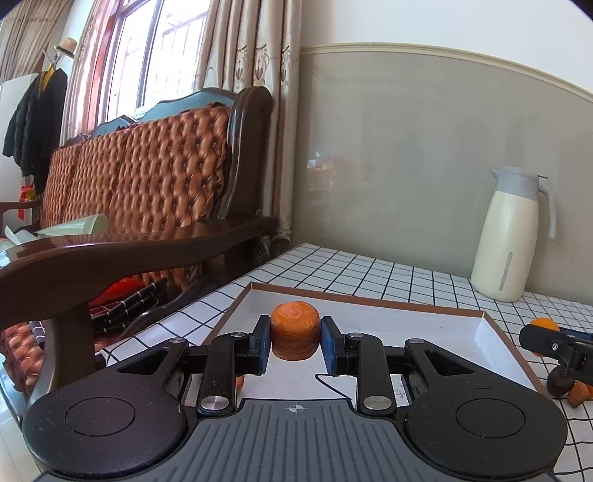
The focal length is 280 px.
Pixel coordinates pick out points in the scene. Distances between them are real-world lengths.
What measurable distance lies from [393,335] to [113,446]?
34.4 cm

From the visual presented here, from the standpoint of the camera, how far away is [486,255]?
0.464 m

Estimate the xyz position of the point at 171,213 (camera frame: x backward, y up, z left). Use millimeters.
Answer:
(-629, 105, 308)

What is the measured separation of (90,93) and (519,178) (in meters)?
2.090

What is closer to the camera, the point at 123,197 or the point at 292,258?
the point at 292,258

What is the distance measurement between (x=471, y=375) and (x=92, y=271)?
1.178ft

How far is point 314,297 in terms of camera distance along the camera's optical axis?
348 millimetres

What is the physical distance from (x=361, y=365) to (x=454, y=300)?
1.530 ft

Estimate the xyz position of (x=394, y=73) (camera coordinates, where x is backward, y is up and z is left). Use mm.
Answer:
(-550, 452, -242)

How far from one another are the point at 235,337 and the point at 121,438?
6.3 centimetres

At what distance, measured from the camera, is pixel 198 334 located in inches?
12.22

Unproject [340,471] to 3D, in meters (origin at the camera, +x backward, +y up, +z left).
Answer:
(-0.040, -0.040, -0.008)

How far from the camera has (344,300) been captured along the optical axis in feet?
1.126

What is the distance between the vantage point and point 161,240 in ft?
1.241

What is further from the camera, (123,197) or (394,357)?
(123,197)

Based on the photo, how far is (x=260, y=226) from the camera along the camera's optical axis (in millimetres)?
614

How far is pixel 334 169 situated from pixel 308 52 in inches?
13.92

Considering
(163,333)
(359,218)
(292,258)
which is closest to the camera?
(163,333)

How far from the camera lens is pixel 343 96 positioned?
62.0 cm

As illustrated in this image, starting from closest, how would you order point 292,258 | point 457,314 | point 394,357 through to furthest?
point 394,357 → point 457,314 → point 292,258

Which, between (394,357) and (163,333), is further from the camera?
(163,333)

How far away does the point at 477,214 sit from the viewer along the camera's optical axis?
0.551 metres

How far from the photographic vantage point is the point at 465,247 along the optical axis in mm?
580
